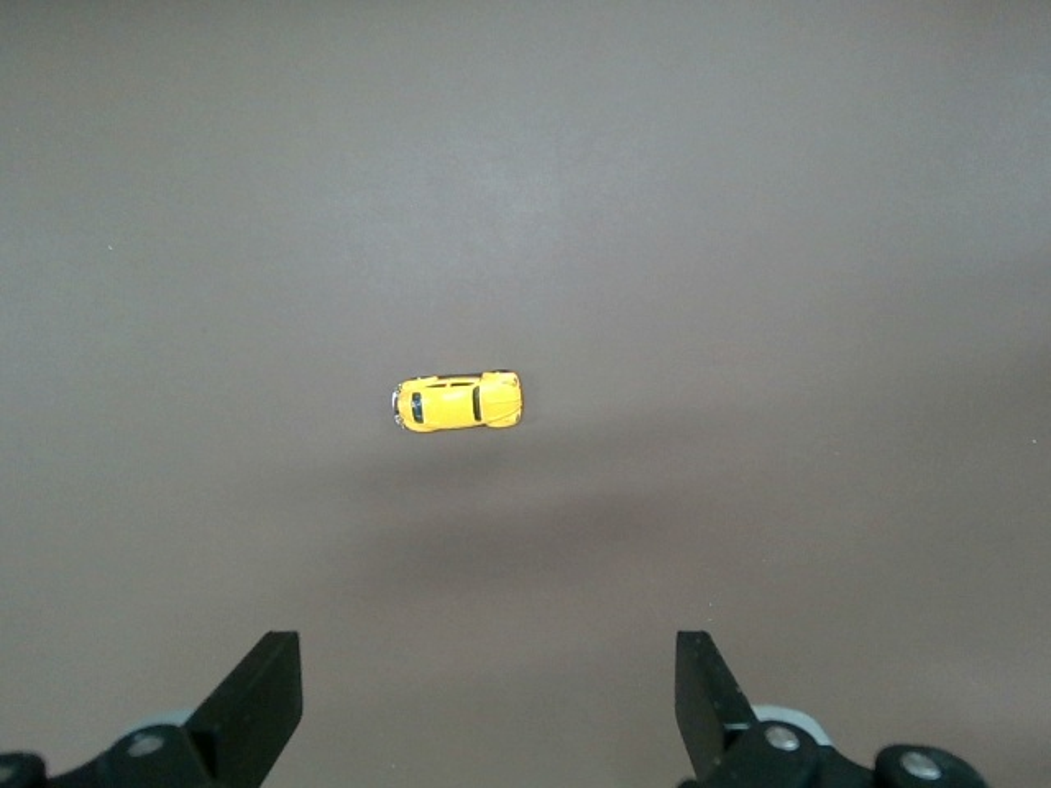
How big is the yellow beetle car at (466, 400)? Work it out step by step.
True span ≈ 10.9 cm
Endpoints: (393, 404), (521, 398)
Apparent span = sqrt((521 - 393)^2 + (404 - 398)^2) = 128 px
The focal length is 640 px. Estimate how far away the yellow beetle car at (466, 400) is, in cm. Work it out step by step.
Distance from the camera = focal length * true span / apparent span = 640 * 10.9 / 128 = 54.5 cm
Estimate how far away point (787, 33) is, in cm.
52.5
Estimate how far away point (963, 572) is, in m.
0.606
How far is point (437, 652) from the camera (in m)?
0.596
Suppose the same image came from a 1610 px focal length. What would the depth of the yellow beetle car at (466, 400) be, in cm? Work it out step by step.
Distance from the camera = focal length * true span / apparent span = 1610 * 10.9 / 128 = 137.1 cm
